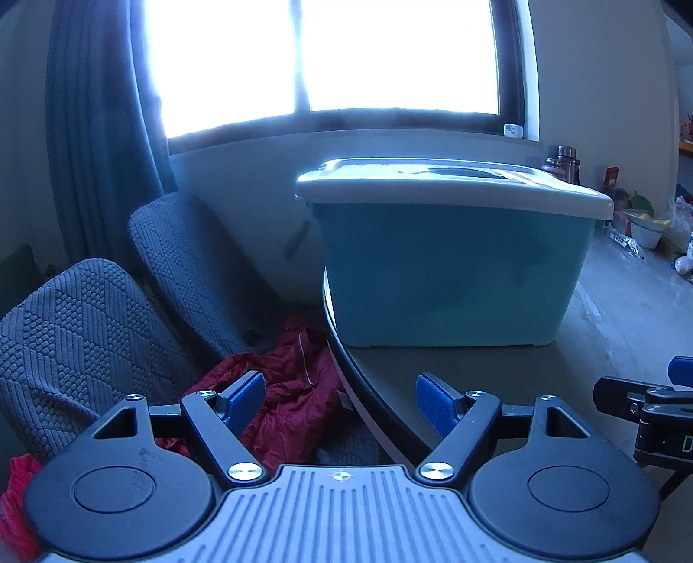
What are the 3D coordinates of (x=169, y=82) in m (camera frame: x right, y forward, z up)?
(-0.587, 0.791, 0.692)

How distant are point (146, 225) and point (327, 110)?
607mm

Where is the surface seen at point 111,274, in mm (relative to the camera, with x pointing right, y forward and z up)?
(-401, 447, 28)

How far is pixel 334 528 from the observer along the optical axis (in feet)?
0.13

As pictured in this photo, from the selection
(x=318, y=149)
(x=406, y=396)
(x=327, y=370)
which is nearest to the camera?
(x=406, y=396)

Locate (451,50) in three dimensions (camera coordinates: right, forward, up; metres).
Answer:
(0.340, 0.788, 0.774)

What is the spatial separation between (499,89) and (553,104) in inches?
7.98

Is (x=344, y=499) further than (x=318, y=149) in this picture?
No

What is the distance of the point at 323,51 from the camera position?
0.79 metres

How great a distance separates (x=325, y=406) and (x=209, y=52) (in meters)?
1.08

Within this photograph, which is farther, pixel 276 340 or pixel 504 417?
pixel 276 340

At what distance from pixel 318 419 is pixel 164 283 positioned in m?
0.40

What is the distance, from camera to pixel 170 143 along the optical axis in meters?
0.86

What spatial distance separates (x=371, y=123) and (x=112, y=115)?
2.464 feet

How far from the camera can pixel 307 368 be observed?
681mm

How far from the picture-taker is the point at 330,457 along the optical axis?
0.54 meters

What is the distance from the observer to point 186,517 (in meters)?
0.04

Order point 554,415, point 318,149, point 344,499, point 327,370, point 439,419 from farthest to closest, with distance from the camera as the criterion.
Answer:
point 318,149, point 327,370, point 439,419, point 554,415, point 344,499

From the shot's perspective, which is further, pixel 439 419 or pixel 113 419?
pixel 439 419

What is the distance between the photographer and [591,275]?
47.1 cm

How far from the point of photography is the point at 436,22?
74.7 centimetres

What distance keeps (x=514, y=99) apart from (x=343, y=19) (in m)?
0.61

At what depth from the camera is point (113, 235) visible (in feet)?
2.36
